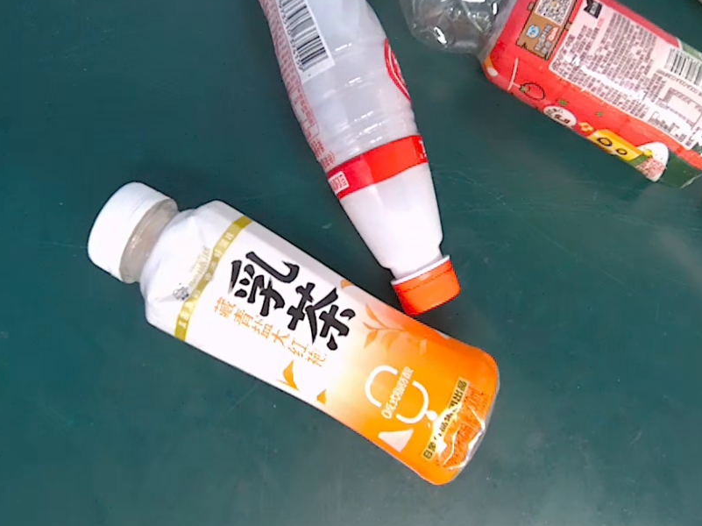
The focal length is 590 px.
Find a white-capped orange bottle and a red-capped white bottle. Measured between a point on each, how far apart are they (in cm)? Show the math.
White-capped orange bottle: at (241, 295), depth ~ 24.4 cm
Red-capped white bottle: at (341, 73), depth ~ 26.4 cm
Difference across the image ~ 9.9 cm
Depth difference = 26.4 - 24.4 = 2.0 cm
Straight-line distance = sqrt(difference across the image**2 + depth difference**2) = sqrt(9.9**2 + 2.0**2) = 10.1 cm
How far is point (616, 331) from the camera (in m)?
0.319
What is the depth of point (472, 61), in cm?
33.0
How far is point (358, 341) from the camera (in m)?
0.250
